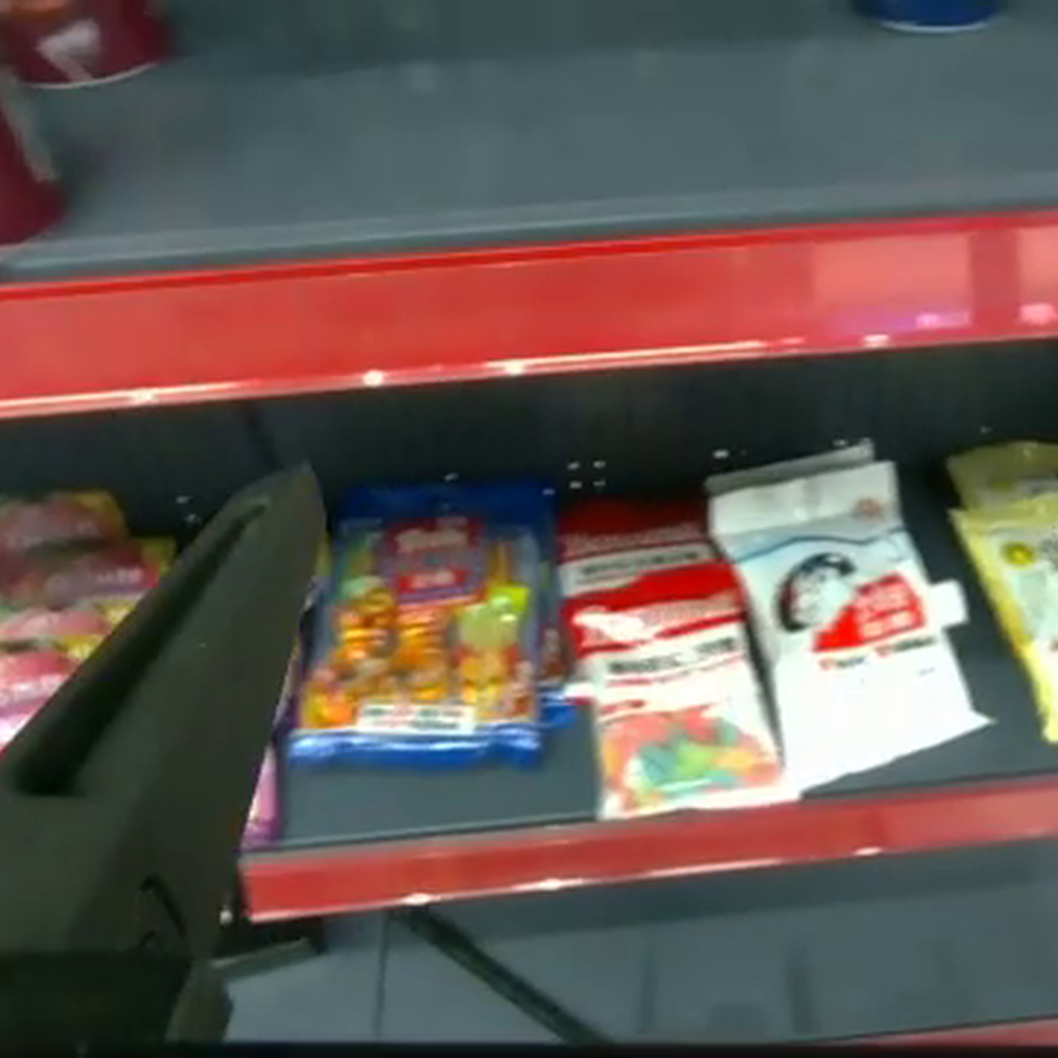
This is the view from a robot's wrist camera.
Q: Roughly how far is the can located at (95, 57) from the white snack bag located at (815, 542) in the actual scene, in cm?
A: approximately 49.7cm
